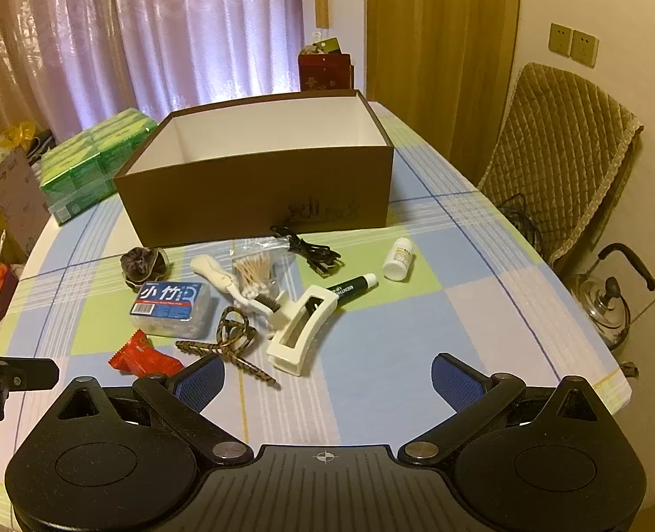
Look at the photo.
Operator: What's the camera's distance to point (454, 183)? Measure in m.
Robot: 0.501
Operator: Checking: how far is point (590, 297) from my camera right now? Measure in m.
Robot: 0.513
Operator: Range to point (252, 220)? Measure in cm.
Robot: 39.8
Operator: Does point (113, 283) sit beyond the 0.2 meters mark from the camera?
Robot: Yes.
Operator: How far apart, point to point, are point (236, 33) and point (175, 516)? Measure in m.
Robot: 1.668
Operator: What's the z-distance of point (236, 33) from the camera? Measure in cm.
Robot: 120.1
